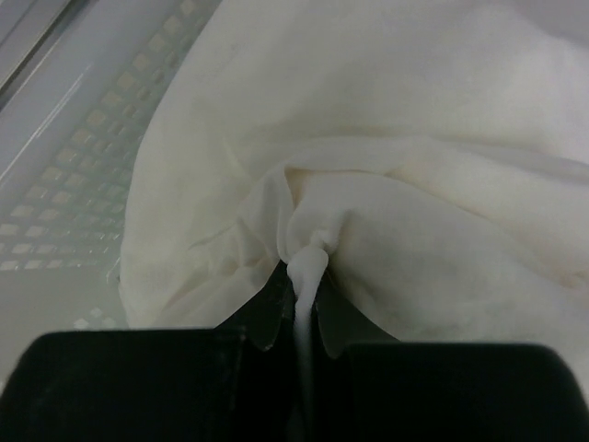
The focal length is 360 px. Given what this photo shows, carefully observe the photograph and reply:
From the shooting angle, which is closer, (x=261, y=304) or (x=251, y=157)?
(x=261, y=304)

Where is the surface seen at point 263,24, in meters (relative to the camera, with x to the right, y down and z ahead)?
(-0.015, -0.084, 0.153)

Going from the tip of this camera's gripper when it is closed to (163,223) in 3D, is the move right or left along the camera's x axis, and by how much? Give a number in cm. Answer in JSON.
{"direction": "left", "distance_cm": 6.7}

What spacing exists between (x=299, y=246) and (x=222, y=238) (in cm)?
4.7

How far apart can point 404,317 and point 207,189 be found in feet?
0.334

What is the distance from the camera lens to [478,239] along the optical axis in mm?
132

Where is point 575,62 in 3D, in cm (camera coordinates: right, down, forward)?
(10.7, -6.1, 13.7)

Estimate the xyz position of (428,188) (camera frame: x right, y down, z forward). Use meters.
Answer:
(0.051, -0.013, 0.141)

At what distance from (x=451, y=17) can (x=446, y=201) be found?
72 millimetres

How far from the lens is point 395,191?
13.6cm

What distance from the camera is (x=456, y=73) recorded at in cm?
13.9

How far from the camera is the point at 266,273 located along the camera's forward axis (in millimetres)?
145

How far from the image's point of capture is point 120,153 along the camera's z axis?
17.9 cm

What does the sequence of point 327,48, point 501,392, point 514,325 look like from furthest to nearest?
point 327,48
point 514,325
point 501,392

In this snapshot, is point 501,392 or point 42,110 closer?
point 501,392

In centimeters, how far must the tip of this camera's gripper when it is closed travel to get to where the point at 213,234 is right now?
4.7

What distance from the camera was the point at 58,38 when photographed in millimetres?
193

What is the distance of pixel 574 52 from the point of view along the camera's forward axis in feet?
0.449

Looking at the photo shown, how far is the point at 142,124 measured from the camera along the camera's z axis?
0.177m

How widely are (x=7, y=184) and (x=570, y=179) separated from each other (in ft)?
0.722

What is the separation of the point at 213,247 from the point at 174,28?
3.77 inches

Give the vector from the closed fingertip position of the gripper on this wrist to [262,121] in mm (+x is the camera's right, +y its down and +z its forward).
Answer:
(-17, -63, 6)

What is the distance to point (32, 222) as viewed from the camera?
0.533 feet

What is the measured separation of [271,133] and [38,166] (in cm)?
9.6

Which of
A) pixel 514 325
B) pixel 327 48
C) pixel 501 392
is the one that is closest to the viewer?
pixel 501 392

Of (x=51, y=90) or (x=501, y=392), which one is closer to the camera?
(x=501, y=392)

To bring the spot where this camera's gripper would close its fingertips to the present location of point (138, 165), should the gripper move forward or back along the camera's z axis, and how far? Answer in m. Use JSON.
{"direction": "forward", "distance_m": 0.023}
